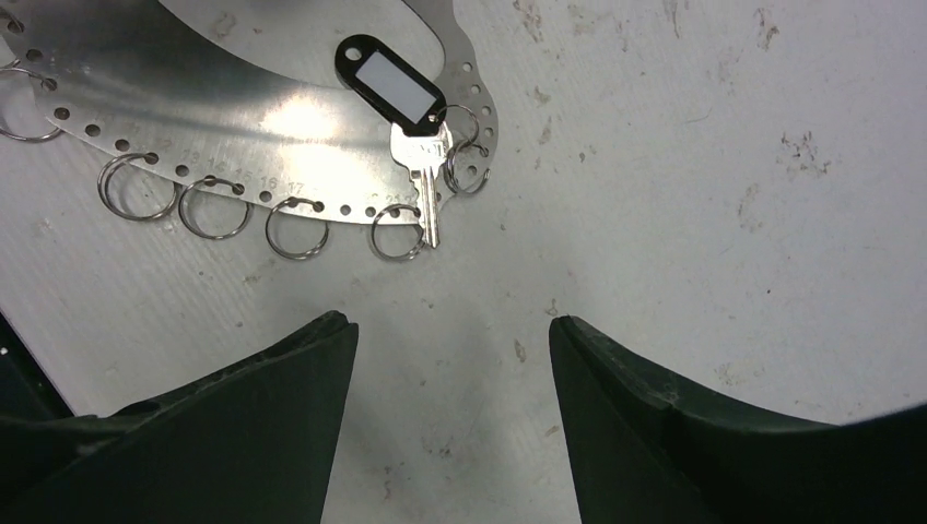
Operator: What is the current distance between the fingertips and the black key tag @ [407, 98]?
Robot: Roughly 0.093 m.
